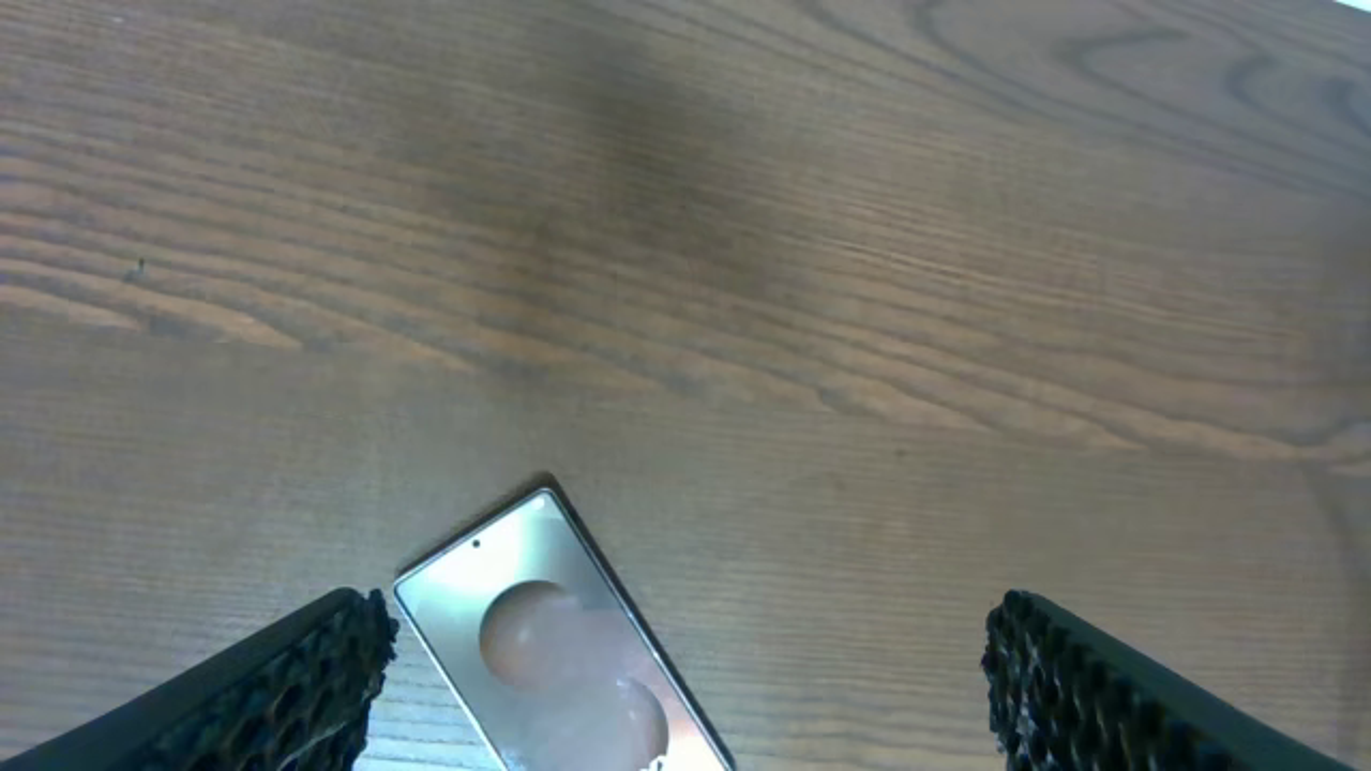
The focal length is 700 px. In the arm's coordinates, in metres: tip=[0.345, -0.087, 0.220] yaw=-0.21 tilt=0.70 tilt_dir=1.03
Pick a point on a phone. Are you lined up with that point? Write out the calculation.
Phone: at (517, 607)
Spot straight below the gripper: (555, 557)
Gap right in the image ≈ -0.015 m
Gap up in the image ≈ -0.021 m
Image right, in the arm's axes = (cos(yaw), sin(yaw)) = (cos(-0.21), sin(-0.21)) = (0.978, -0.208)
Image up, in the arm's axes = (-sin(yaw), cos(yaw)) = (0.208, 0.978)
Move = gap right × image right + gap up × image up = -0.015 × (0.978, -0.208) + (-0.021) × (0.208, 0.978) = (-0.019, -0.017) m
New position = tip + move = (0.345, -0.087) + (-0.019, -0.017) = (0.326, -0.104) m
Distance to move = √((-0.019)² + (-0.017)²) = 0.025 m
Lined up (within 0.02 m)? 0.025 ≥ 0.02, so no
